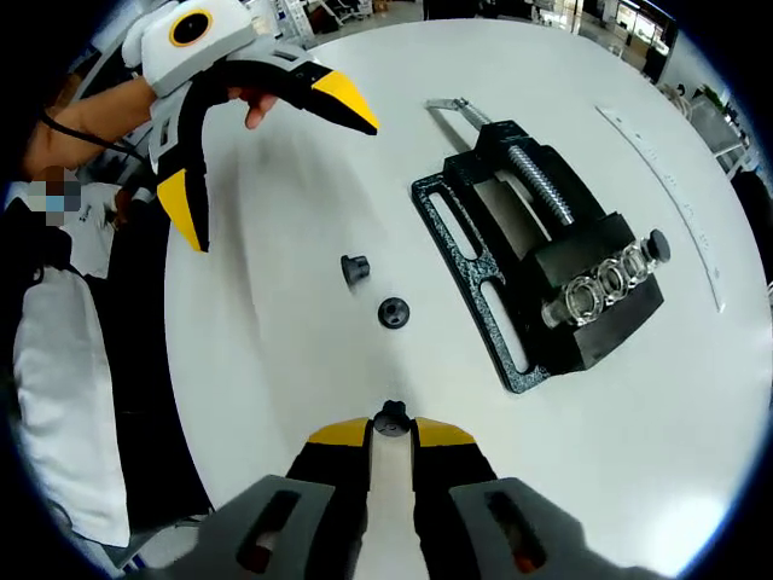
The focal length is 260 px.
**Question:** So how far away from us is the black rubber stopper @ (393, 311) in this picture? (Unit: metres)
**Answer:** 0.142 m

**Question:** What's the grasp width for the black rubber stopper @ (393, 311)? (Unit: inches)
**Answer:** 0.7 in

